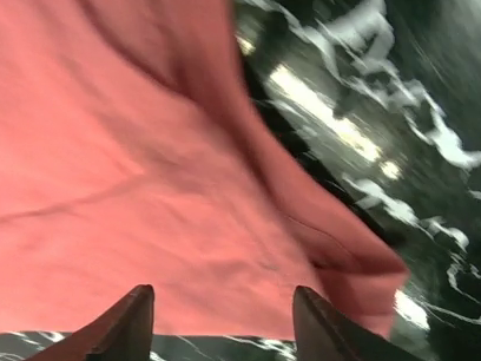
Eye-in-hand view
Prompt: whats the distance to the pink cloth at (59, 149) from the gripper fingers
A rough figure will do.
Response: Roughly 4in

